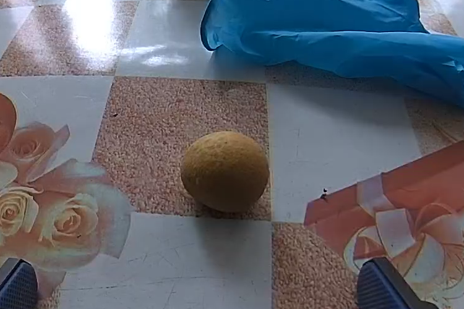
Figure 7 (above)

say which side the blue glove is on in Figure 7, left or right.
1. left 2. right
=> 2.
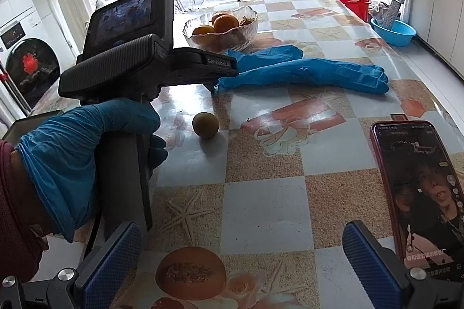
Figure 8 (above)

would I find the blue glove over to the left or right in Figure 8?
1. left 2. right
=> 1.
